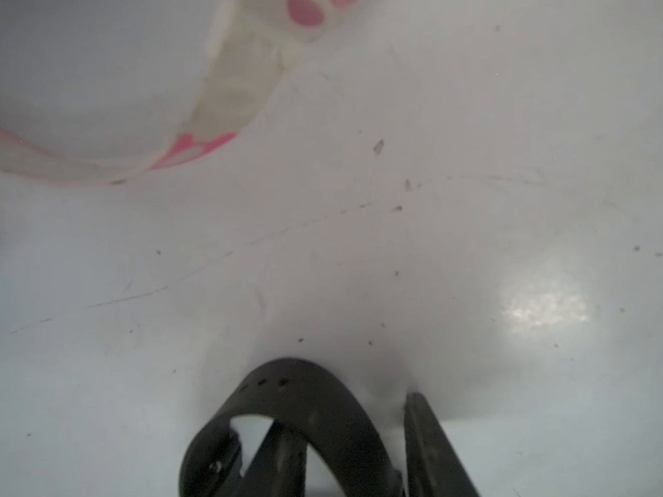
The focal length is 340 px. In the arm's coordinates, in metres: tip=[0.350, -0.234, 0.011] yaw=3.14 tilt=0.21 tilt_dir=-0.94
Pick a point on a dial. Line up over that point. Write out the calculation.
Dial: at (208, 473)
Where the gripper would land: (364, 416)
Gap right in the image: about -0.047 m
Gap up in the image: about -0.022 m
Image right, in the arm's axes = (cos(yaw), sin(yaw)) = (cos(3.14), sin(3.14)) = (-1.000, 0.002)
Image up, in the arm's axes = (-sin(yaw), cos(yaw)) = (-0.002, -1.000)
Move = gap right * image right + gap up * image up = -0.047 * (-1.000, 0.002) + (-0.022) * (-0.002, -1.000) = (0.047, 0.022) m
Target = tip + move = (0.350, -0.234) + (0.047, 0.022) = (0.397, -0.212) m
Distance to move = sqrt(0.047^2 + 0.022^2) = 0.052 m
Already lined up (within 0.02 m)? 0.052 >= 0.02, so no
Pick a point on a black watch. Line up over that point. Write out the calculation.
Black watch: at (304, 401)
Where the gripper would land: (364, 416)
Gap right in the image: about -0.014 m
Gap up in the image: about 0.011 m
Image right, in the arm's axes = (cos(yaw), sin(yaw)) = (cos(3.14), sin(3.14)) = (-1.000, 0.002)
Image up, in the arm's axes = (-sin(yaw), cos(yaw)) = (-0.002, -1.000)
Move = gap right * image right + gap up * image up = -0.014 * (-1.000, 0.002) + 0.011 * (-0.002, -1.000) = (0.014, -0.011) m
Target = tip + move = (0.350, -0.234) + (0.014, -0.011) = (0.364, -0.245) m
Distance to move = sqrt(0.014^2 + (-0.011)^2) = 0.018 m
Already lined up (within 0.02 m)? 0.018 < 0.02, so yes
